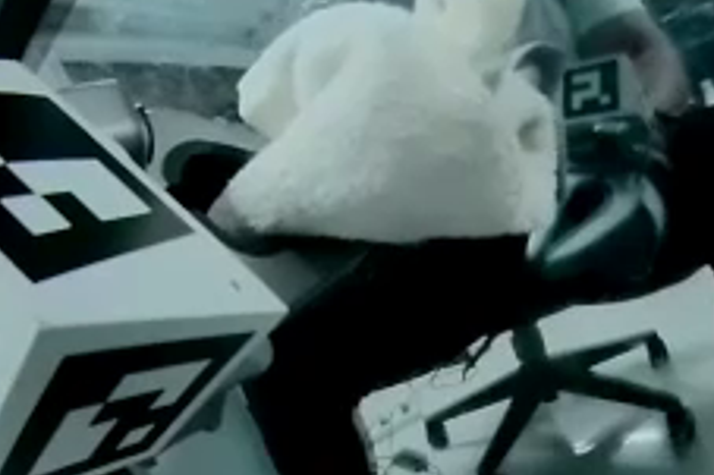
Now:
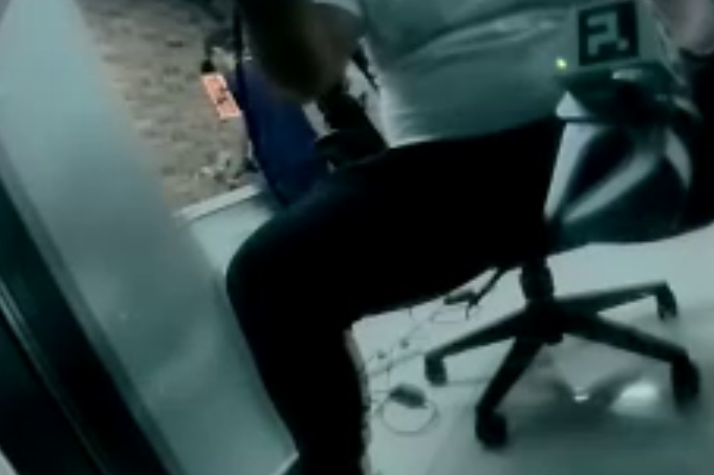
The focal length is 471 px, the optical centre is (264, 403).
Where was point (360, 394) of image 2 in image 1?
[366, 463]
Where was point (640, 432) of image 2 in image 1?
out of view
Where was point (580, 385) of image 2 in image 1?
[579, 439]
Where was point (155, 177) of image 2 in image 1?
hidden
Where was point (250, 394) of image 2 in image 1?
[257, 469]
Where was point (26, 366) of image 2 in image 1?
hidden
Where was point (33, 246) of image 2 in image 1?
hidden
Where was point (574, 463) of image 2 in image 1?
out of view
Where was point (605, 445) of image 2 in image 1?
out of view
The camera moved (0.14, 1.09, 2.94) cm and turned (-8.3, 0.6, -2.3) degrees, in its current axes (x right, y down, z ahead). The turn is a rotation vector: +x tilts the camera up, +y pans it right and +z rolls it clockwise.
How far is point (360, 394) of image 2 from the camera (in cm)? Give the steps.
In image 1: (366, 463)
Lens distortion: small
Without the rotation = (366, 463) rotated by (8.3, -0.6, 2.3) degrees = (359, 398)
Disparity in y = 398 − 394 = 4 px, too small to triangulate
Depth ≈ 77.6 cm
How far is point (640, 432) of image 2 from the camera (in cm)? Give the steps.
In image 1: out of view, so can't triangulate
Depth ≈ 66.3 cm
